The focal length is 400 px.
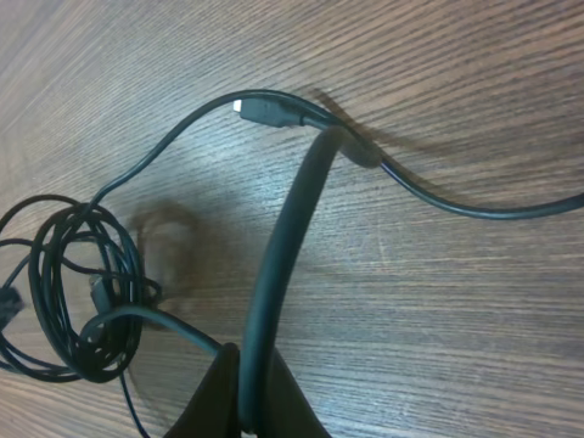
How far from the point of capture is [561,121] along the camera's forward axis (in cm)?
12.6

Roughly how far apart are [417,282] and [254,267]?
0.251ft

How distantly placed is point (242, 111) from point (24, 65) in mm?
236

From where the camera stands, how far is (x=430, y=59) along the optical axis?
0.467ft

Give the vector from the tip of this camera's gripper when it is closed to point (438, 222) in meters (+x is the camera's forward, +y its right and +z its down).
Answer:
(0.053, 0.062, -0.033)

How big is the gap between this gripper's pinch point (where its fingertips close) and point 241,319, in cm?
10.9

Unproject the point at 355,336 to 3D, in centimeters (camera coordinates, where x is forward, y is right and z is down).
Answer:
(16.9, 2.6, 4.9)

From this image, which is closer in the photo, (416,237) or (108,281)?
(416,237)

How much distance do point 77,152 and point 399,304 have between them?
0.238m

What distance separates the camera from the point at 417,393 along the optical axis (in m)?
0.157

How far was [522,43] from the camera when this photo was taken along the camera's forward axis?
0.422 ft

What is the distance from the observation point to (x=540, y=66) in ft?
0.416

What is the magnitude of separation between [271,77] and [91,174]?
15.8 centimetres

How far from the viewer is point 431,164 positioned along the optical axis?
0.479 feet

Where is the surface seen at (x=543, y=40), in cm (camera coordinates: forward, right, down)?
(12.6, 7.5, -5.4)

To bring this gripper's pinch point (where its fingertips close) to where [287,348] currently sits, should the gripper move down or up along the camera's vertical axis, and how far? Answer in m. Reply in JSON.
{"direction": "down", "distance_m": 0.027}

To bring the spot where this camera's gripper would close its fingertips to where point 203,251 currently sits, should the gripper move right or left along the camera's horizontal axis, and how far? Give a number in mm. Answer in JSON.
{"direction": "left", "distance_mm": 38}

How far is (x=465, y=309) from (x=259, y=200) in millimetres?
96

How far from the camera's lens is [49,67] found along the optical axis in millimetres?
278

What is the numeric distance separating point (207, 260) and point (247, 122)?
77 millimetres

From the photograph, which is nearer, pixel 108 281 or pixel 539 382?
pixel 539 382

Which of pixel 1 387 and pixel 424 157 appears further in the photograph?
pixel 1 387

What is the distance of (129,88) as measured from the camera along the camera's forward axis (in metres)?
0.230

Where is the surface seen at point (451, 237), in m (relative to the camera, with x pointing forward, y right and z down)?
(0.145, 0.056, 0.007)

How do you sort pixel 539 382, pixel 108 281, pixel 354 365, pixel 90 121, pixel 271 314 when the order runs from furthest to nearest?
pixel 90 121 → pixel 108 281 → pixel 354 365 → pixel 539 382 → pixel 271 314

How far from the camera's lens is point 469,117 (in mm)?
138

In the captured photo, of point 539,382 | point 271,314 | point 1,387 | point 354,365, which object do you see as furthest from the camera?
point 1,387
